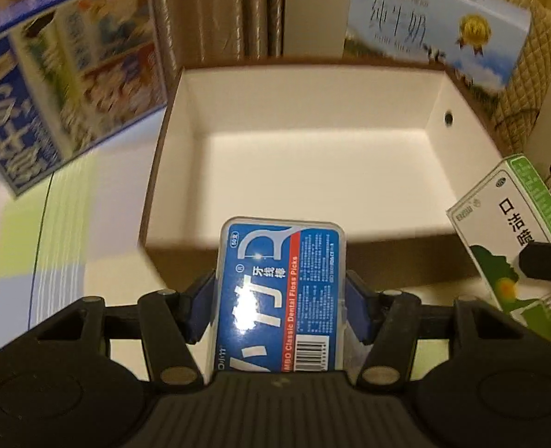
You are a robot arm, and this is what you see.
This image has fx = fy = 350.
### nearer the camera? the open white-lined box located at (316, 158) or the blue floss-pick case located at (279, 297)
the blue floss-pick case

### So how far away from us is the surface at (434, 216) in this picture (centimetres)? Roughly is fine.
39 centimetres

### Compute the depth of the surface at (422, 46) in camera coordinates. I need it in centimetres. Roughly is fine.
43 centimetres

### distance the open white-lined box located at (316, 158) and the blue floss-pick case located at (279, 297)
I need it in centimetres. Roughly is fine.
33 centimetres

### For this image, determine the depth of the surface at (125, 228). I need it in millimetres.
373 millimetres

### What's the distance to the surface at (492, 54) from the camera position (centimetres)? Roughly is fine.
36 centimetres

